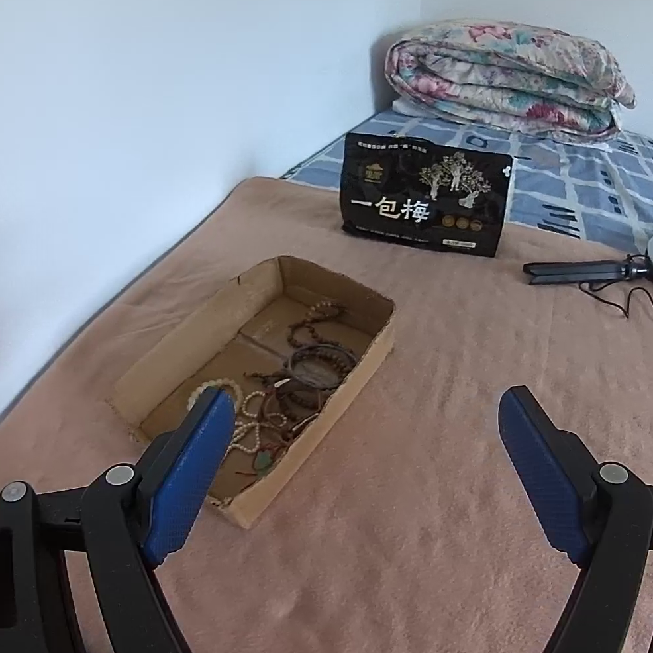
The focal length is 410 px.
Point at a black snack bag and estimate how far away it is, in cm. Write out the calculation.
Location: (416, 193)
Edge pixels: (341, 179), (506, 207)
Span in pixels = sqrt((506 - 341)^2 + (207 - 179)^2) = 167 px
Physical span: about 23.4 cm
Distance = focal length * physical span / span in pixels = 410 * 23.4 / 167 = 57.4 cm
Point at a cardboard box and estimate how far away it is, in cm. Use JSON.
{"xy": [233, 336], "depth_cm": 44.0}
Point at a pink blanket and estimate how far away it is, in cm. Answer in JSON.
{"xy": [402, 569], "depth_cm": 25.5}
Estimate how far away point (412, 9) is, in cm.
128.3
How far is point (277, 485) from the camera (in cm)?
29.2
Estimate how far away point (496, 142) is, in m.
1.01
